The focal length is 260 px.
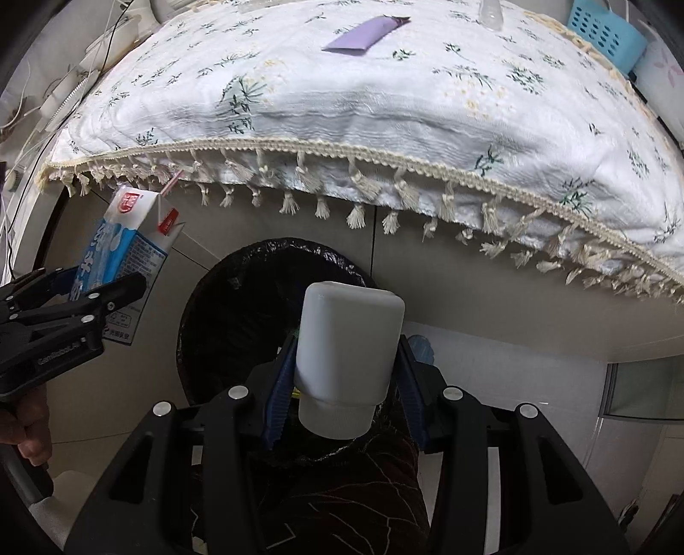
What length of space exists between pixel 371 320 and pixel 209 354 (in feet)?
1.086

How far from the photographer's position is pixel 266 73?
0.109 metres

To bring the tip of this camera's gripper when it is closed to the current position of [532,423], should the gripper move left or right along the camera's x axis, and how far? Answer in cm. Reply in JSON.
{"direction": "right", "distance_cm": 5.3}

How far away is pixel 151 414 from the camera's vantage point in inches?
2.16

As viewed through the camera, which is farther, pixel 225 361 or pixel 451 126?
pixel 225 361

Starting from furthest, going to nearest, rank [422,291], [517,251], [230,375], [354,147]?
[422,291] → [230,375] → [517,251] → [354,147]

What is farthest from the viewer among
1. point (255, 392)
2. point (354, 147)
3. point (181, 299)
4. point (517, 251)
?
point (181, 299)

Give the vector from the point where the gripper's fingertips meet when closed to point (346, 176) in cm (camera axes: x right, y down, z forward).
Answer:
(-0.2, -10.4, 3.5)

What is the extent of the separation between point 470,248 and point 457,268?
0.066 m

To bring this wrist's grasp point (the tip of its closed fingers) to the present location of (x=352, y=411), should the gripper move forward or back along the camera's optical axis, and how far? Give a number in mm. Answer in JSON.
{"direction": "back", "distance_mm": 29}

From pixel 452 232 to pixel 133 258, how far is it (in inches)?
9.62

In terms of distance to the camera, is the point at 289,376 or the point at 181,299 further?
the point at 181,299

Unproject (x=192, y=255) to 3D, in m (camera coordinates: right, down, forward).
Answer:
(-0.387, -0.057, 0.570)

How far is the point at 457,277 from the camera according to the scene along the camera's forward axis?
0.354 meters

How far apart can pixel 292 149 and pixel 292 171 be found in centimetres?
3.1

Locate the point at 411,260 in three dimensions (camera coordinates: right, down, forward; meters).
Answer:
(0.083, -0.024, 0.341)

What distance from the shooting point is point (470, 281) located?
1.144ft

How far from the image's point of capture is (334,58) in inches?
4.30

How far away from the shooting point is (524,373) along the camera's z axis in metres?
0.794

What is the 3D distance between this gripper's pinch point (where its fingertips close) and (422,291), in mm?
368

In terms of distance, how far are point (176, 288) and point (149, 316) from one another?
10.2cm

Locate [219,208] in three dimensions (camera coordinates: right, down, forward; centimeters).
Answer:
(-18.5, -10.0, 33.8)

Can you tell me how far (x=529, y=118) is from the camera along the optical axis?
92 mm

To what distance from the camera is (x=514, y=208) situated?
136mm

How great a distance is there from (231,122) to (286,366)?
5.65 inches

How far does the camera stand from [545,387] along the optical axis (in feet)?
2.518

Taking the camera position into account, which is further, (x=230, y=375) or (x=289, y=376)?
(x=230, y=375)
